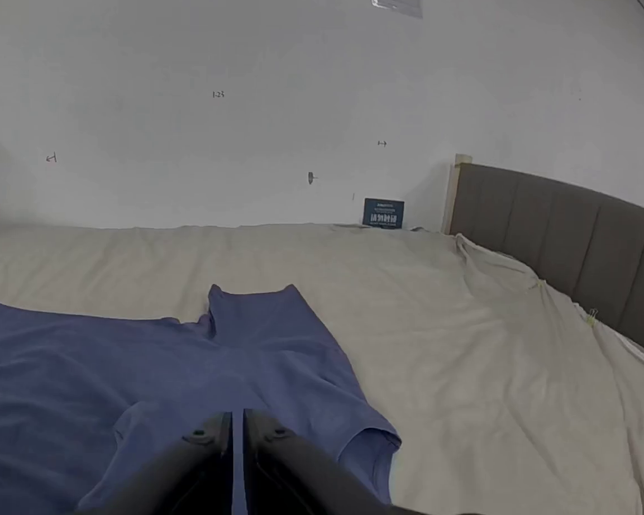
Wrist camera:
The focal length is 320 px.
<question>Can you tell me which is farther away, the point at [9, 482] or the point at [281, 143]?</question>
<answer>the point at [281, 143]</answer>
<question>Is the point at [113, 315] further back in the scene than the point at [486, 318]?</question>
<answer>no</answer>
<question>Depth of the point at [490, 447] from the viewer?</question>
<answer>303 mm</answer>
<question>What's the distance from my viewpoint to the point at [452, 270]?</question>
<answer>810 mm</answer>
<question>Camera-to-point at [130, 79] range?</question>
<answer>854 mm</answer>
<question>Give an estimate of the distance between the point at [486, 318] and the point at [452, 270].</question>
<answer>244 mm</answer>
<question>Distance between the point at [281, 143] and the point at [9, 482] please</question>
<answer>1136 mm</answer>
